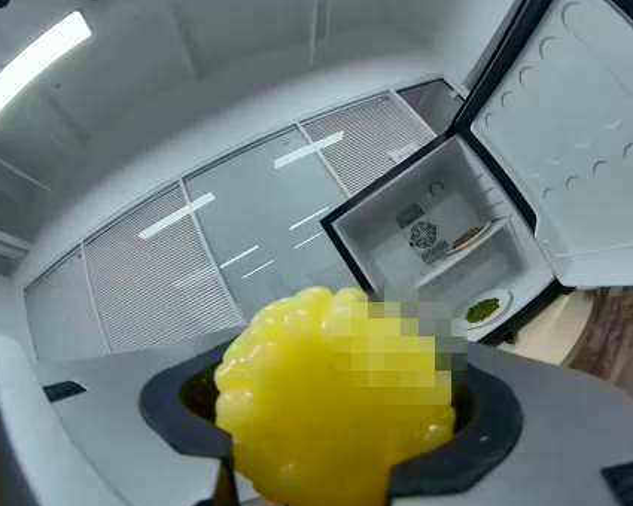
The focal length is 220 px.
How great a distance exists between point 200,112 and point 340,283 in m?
2.041

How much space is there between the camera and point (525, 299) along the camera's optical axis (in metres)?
0.394

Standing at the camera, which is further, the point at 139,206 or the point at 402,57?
the point at 402,57

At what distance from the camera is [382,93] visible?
6.170 ft

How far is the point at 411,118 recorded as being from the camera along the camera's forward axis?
72.12 inches

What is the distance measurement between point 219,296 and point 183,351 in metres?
1.553

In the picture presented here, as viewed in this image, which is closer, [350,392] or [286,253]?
[350,392]

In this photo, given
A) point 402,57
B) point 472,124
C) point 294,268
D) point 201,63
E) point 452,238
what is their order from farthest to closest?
1. point 402,57
2. point 201,63
3. point 294,268
4. point 452,238
5. point 472,124

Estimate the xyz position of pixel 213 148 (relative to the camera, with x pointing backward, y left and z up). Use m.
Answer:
(-1.722, 0.902, 0.885)

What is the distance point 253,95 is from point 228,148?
2.205 feet

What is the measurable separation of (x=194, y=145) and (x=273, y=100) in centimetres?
85.4

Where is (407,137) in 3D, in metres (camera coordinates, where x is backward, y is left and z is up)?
(-1.787, -0.832, 1.041)

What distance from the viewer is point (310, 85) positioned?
6.207 ft

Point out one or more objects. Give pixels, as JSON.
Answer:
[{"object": "corn", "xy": [334, 404]}]

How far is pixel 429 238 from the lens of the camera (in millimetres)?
632

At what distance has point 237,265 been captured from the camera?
152.7 cm

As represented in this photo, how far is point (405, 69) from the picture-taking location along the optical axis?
6.518 feet

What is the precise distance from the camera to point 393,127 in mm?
1812
